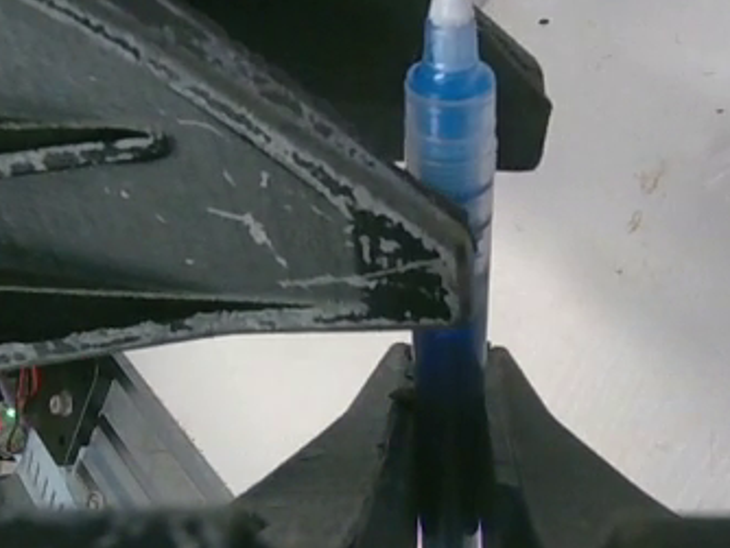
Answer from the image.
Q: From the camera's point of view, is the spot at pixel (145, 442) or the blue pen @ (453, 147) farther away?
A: The spot at pixel (145, 442), it's more distant.
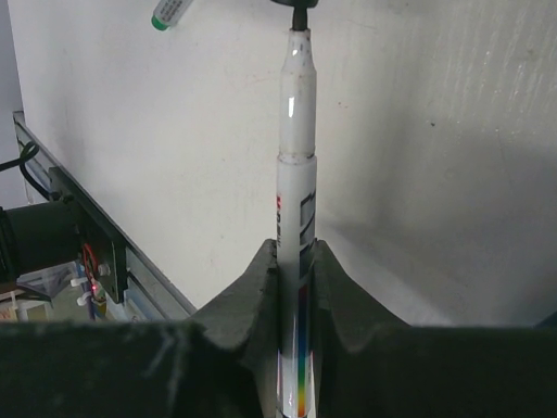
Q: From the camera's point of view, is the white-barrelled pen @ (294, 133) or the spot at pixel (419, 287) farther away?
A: The spot at pixel (419, 287), it's more distant.
